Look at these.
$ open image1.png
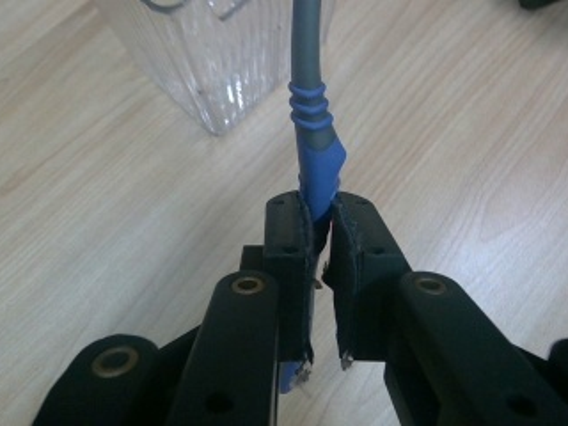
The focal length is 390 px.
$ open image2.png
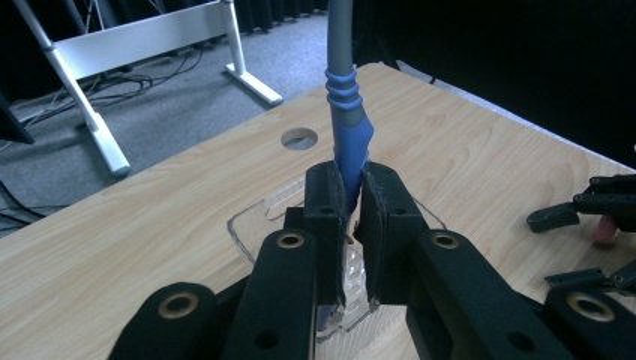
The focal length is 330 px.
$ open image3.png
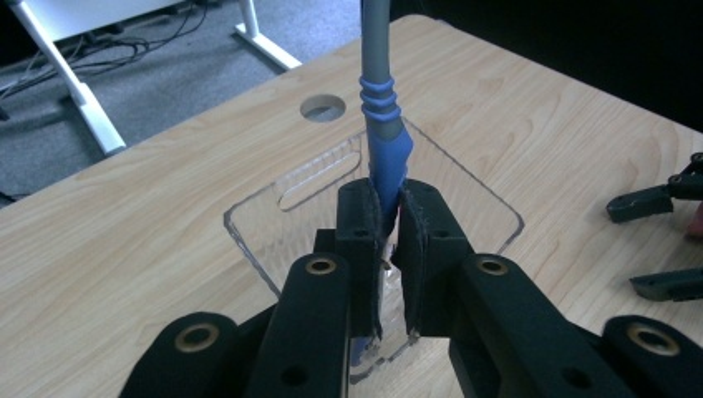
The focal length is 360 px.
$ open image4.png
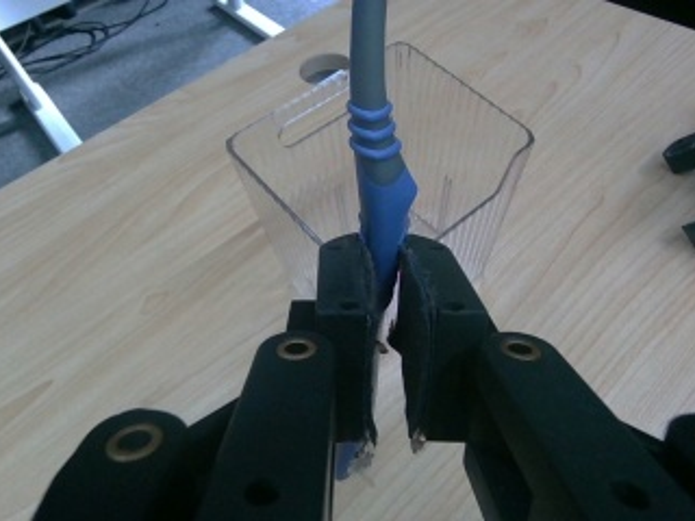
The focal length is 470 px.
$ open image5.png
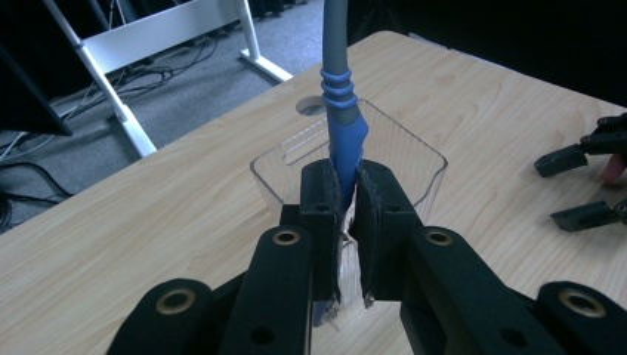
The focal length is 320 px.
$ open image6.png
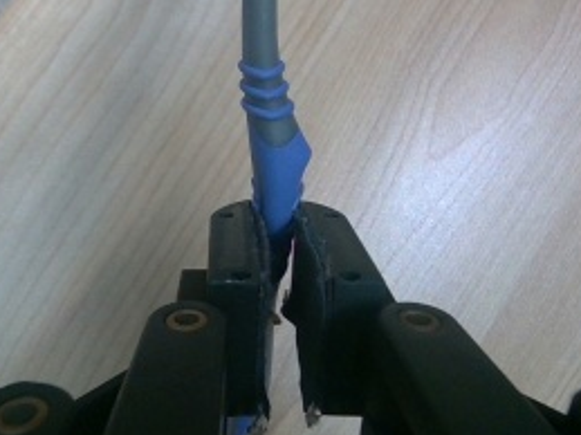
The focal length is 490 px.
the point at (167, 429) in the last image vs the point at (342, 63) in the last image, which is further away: I think the point at (342, 63) in the last image.
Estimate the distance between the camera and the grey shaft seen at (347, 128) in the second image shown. 92 mm, roughly.
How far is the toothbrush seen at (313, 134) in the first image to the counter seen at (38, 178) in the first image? Around 201 mm, point to point.
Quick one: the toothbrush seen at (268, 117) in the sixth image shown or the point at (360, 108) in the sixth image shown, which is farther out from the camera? The point at (360, 108) in the sixth image shown is deeper.
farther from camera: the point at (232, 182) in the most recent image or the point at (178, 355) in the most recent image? Looks like the point at (232, 182) in the most recent image.
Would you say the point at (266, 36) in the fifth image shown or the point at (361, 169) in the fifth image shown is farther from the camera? The point at (266, 36) in the fifth image shown, it's more distant.
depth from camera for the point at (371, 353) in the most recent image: 77 mm from the camera.
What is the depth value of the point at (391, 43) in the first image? Looks like 244 mm.
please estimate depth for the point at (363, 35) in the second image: I'd estimate 1364 mm.
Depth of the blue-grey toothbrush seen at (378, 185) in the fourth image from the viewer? Approximately 91 mm.
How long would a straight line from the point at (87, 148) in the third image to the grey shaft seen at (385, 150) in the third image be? About 1515 mm apart.
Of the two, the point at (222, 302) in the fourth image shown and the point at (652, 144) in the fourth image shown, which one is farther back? The point at (652, 144) in the fourth image shown sits farther back.
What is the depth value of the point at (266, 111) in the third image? Around 389 mm.
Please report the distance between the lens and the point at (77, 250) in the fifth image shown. Depth: 333 mm.
